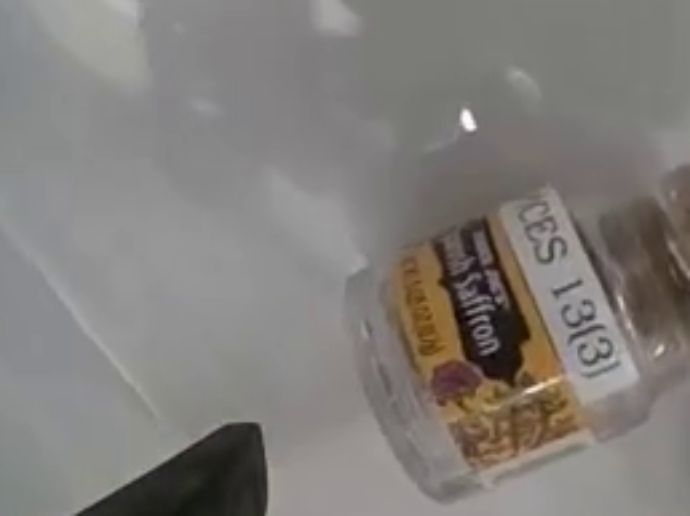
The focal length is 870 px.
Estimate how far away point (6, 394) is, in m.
0.168
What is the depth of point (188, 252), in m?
0.156
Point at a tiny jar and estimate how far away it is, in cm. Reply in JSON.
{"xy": [536, 319], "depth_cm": 12.1}
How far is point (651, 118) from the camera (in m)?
0.148
